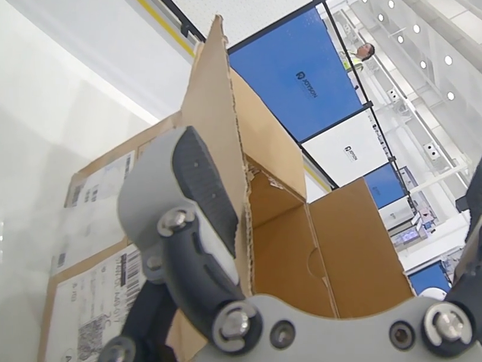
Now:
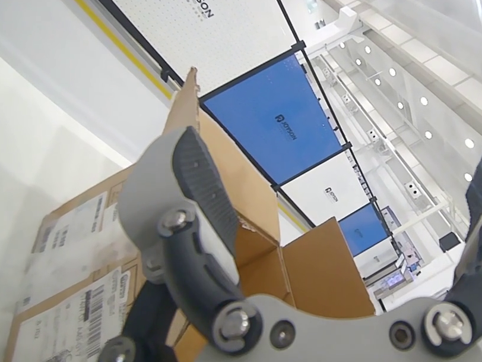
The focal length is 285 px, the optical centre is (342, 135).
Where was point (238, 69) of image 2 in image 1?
[257, 24]
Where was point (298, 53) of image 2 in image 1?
[319, 6]
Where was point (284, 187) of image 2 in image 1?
[305, 145]
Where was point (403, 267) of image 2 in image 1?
[418, 224]
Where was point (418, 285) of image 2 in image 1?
[432, 241]
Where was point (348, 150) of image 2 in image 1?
[368, 109]
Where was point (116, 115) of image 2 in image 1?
[139, 71]
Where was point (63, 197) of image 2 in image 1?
[91, 155]
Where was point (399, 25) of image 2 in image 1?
out of view
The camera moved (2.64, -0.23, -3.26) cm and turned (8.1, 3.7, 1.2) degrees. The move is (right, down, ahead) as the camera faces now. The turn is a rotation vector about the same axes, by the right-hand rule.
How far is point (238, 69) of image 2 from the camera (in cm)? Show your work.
Same point in image 1: (257, 24)
Lens distortion: small
With the camera's turn undone = (257, 24) rotated by (-8.1, -3.7, -1.2) degrees = (239, 68)
Disparity in x = 239 - 238 = 1 px, too small to triangulate
Depth by eye: about 246.3 cm
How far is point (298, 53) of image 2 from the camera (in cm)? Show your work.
Same point in image 1: (319, 6)
Lens distortion: small
With the camera's turn undone = (319, 6) rotated by (-8.1, -3.7, -1.2) degrees = (300, 52)
Disparity in x = 300 - 298 = 2 px, too small to triangulate
Depth by eye: about 259.4 cm
